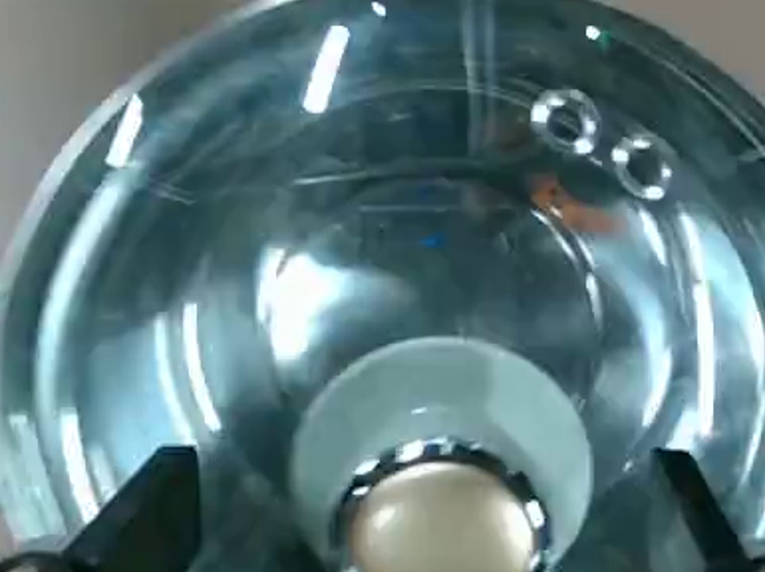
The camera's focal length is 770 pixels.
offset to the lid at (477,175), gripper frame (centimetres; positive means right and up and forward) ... (+0.9, +4.8, +12.6)
